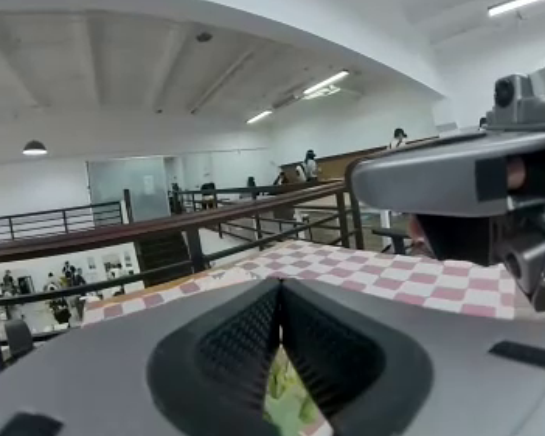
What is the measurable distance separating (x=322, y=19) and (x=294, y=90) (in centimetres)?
360.7

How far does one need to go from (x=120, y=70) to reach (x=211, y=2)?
11.587 feet

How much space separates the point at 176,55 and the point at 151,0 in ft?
9.104

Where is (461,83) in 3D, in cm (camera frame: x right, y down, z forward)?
(352.1, -227.6, 311.3)

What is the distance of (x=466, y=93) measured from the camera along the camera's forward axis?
3138 mm

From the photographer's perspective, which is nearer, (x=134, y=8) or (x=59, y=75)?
(x=134, y=8)

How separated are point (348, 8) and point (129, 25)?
285.2 centimetres

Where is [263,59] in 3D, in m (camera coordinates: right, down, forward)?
(-0.168, -2.841, 3.596)

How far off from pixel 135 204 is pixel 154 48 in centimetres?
383.6

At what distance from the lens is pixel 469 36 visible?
8.628 ft

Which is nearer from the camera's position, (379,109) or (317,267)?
(317,267)

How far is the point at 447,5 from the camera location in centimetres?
216.7

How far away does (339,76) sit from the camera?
3.694 metres

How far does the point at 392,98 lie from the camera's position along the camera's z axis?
4166 mm

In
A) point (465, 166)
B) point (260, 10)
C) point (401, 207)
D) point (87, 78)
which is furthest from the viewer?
point (87, 78)

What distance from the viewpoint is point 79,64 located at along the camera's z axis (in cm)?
258.0

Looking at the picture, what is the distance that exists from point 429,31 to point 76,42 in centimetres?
577.3

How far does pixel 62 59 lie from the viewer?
2308 mm

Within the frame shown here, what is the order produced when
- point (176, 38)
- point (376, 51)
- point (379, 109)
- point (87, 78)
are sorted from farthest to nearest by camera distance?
1. point (379, 109)
2. point (87, 78)
3. point (176, 38)
4. point (376, 51)

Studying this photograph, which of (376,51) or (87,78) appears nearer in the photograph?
(376,51)

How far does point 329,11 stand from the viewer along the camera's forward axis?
4.825ft

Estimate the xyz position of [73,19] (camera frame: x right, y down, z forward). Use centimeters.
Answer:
(-253.4, -231.3, 168.7)

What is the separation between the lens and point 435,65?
3087 mm
